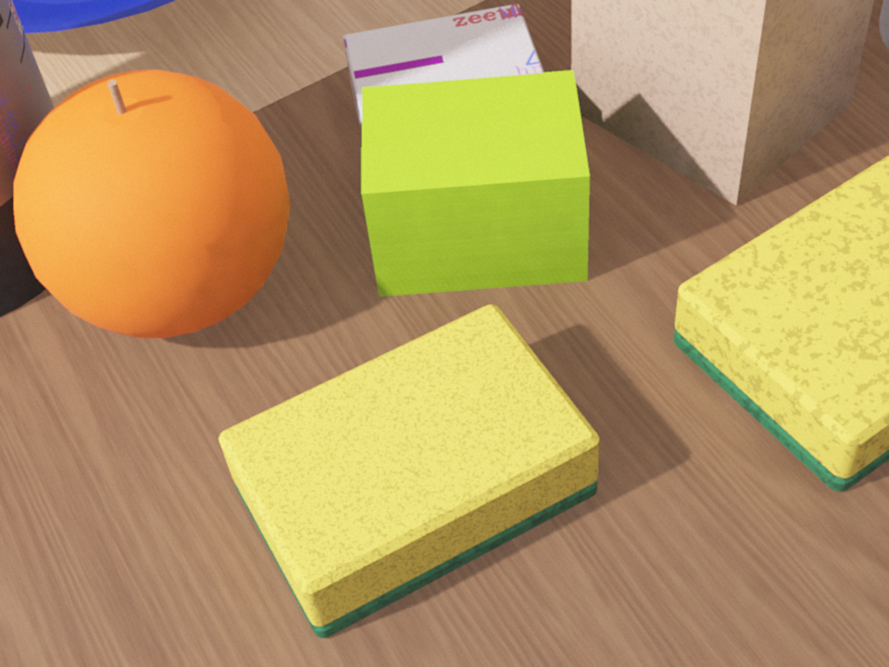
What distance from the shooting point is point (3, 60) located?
14.79 inches

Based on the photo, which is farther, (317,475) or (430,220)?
(430,220)

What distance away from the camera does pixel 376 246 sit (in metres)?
0.397

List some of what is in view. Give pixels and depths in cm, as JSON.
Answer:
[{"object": "sponge", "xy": [410, 467], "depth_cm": 34.1}]

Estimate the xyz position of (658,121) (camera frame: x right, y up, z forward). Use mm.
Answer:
(70, 69, 430)

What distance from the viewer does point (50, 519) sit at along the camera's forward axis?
372mm

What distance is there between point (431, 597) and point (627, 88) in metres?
0.183

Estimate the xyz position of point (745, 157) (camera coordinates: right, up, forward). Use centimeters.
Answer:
(9.4, 5.5, 41.2)

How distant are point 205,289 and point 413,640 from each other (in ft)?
0.373

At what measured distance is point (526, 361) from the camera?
1.180ft

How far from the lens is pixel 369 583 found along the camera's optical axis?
0.333m

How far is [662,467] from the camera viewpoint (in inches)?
14.50

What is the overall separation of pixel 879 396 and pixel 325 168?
0.202 m

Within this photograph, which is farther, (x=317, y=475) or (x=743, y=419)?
(x=743, y=419)

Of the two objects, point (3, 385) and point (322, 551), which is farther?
point (3, 385)

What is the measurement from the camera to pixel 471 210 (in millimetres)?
386

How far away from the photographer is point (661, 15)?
0.398 meters

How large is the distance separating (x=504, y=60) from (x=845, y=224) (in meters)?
0.127
